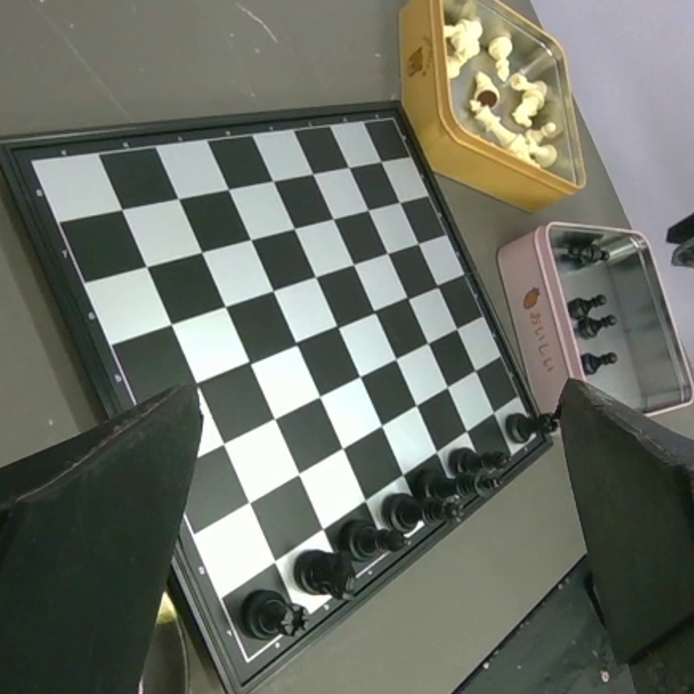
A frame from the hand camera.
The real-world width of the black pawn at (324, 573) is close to 0.02 m.
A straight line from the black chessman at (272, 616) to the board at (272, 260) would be 0.21 m long.
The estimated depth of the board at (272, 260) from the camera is 0.40 m.
